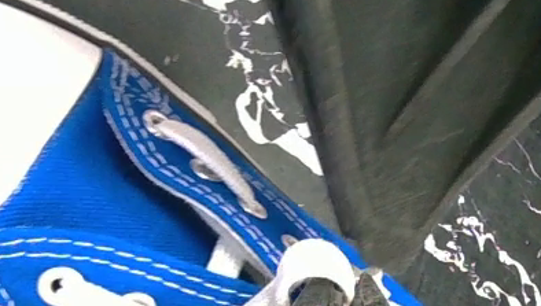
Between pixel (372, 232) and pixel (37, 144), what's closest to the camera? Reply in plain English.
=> Of pixel (372, 232) and pixel (37, 144), nearest the camera position is pixel (372, 232).
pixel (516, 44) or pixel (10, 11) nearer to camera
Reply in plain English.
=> Checking pixel (516, 44) against pixel (10, 11), the one with less depth is pixel (516, 44).
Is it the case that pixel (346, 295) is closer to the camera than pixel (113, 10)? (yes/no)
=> Yes.
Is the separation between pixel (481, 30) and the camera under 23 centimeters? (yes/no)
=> Yes.
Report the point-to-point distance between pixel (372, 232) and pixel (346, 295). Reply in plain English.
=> The distance from pixel (372, 232) to pixel (346, 295) is 1.5 centimeters.
